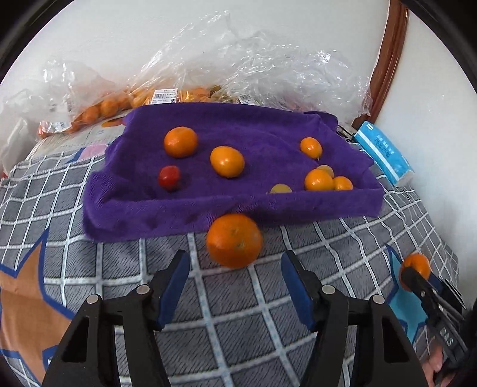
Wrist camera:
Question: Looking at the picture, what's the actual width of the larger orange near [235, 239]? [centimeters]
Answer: Roughly 4.0 centimeters.

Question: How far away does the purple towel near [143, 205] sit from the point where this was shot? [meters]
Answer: Roughly 0.116 meters from the viewpoint.

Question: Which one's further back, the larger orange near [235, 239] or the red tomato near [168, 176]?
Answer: My answer is the red tomato.

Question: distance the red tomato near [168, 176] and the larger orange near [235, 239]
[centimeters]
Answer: Close to 8.5 centimeters.

